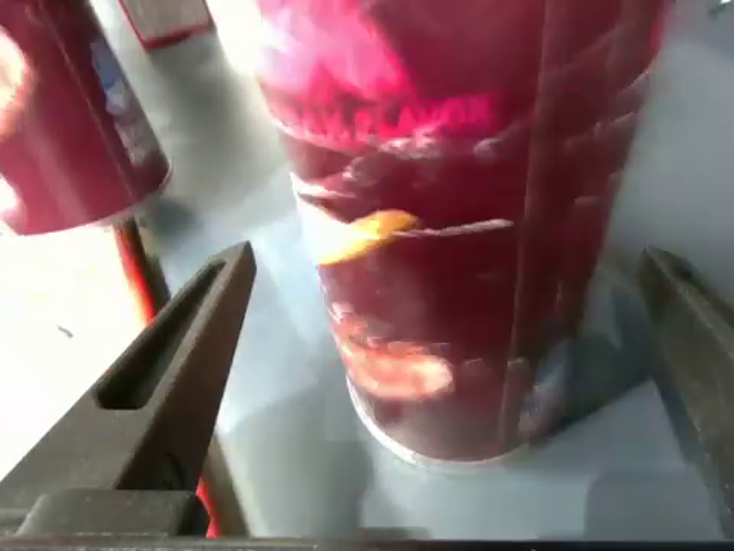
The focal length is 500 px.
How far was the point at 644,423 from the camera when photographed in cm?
13.5

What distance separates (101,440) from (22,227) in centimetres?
13.1

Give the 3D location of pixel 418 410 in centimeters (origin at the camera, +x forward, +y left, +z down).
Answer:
(10.7, -1.1, 2.9)

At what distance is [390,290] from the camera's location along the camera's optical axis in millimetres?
80

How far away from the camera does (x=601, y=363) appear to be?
0.148 meters

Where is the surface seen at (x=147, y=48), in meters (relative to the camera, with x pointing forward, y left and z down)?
(0.317, 0.133, -0.139)

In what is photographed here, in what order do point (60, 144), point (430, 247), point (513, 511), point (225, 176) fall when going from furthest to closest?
1. point (225, 176)
2. point (60, 144)
3. point (513, 511)
4. point (430, 247)

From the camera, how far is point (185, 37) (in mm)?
324

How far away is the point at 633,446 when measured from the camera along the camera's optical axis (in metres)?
0.132

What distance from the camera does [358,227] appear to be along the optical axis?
7.3 centimetres

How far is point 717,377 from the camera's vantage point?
0.086 meters

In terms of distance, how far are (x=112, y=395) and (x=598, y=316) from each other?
0.140m

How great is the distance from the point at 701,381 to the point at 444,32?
83 mm

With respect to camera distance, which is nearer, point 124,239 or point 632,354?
point 632,354

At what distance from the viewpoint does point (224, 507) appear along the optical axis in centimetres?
13.1

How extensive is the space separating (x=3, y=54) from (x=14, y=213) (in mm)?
49

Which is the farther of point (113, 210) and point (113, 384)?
point (113, 210)

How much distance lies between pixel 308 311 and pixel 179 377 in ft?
0.285

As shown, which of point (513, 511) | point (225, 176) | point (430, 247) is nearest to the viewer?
point (430, 247)

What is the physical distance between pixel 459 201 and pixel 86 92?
0.146 m

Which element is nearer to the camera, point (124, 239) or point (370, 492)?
point (370, 492)

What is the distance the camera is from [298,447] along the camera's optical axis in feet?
0.462

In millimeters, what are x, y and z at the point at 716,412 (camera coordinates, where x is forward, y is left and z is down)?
(86, -64, 25)
